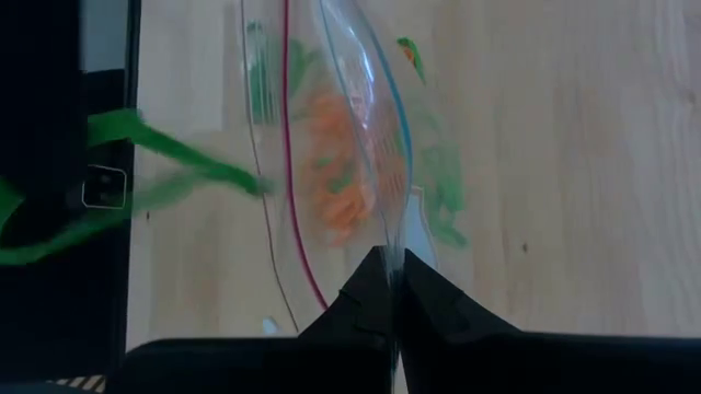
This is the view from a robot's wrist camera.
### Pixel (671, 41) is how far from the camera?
24.8 cm

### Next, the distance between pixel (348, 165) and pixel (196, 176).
16.8 cm

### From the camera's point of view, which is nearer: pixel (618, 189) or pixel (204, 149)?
pixel (618, 189)

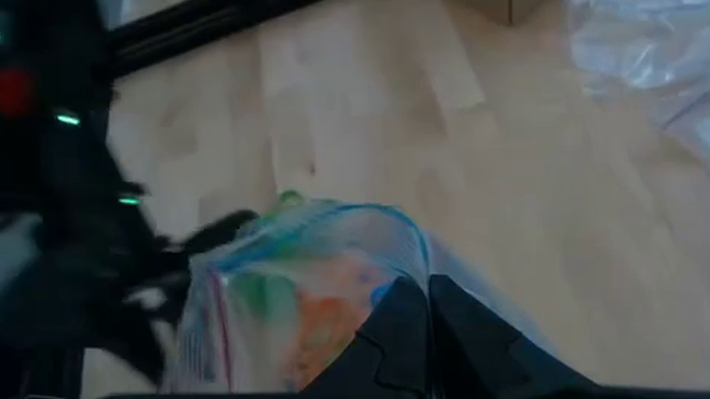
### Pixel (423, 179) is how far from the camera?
42.4 cm

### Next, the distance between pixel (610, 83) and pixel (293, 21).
35.8 cm

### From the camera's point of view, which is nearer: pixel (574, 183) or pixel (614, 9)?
pixel (574, 183)

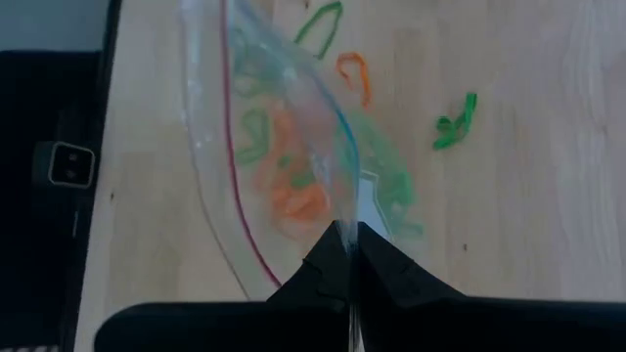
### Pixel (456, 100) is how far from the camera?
29.0 cm

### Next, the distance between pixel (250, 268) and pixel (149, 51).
28.3 cm

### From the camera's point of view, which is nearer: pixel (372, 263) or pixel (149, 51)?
pixel (372, 263)

